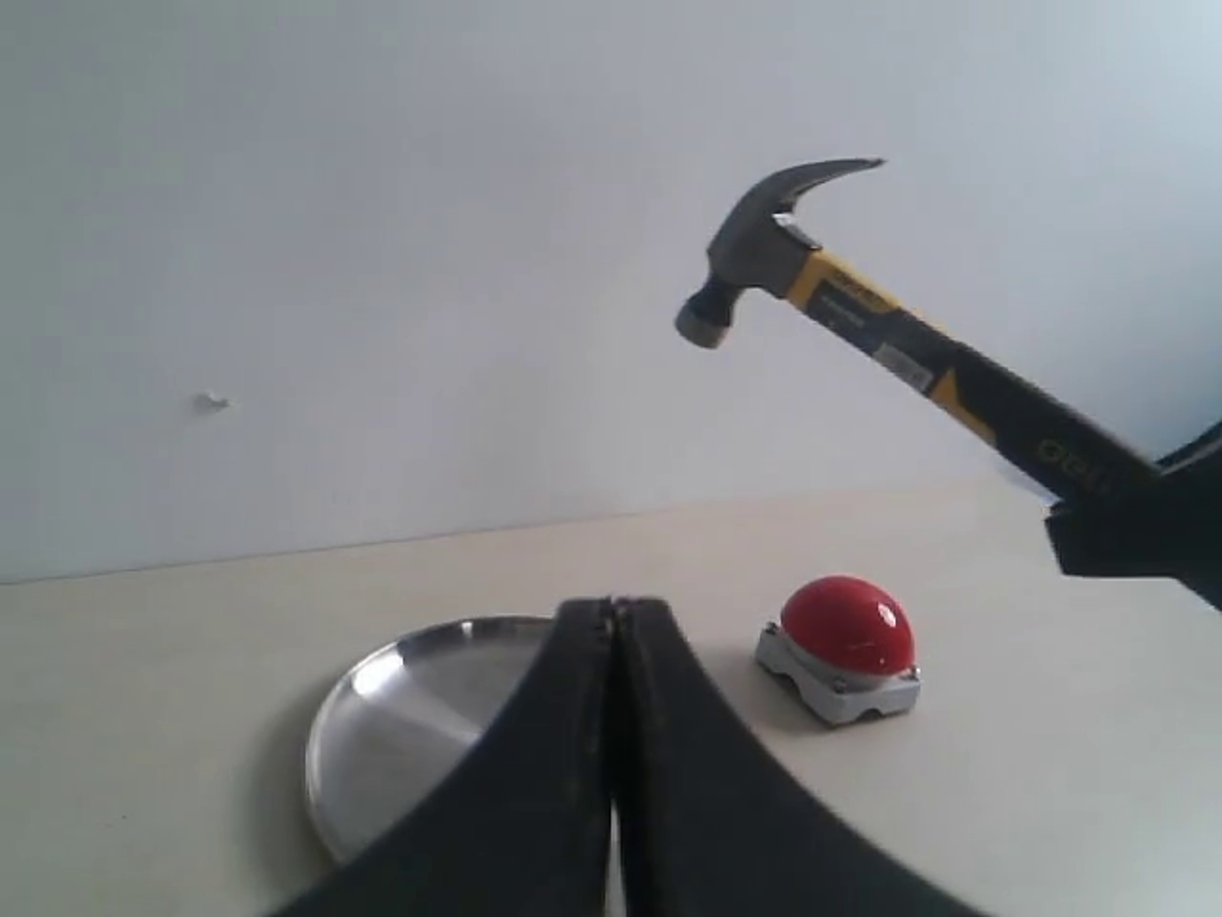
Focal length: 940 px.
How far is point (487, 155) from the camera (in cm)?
64.9
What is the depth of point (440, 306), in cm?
68.2
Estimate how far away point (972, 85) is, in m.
0.833
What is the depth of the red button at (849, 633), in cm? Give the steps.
Real size ≈ 6.5 cm
Edge pixels: (833, 666), (873, 586)
Apparent size = √((873 − 833)² + (666 − 586)²) = 89 px
Distance = focal length × real size ÷ apparent size = 940 × 6.5 ÷ 89 = 68.7 cm
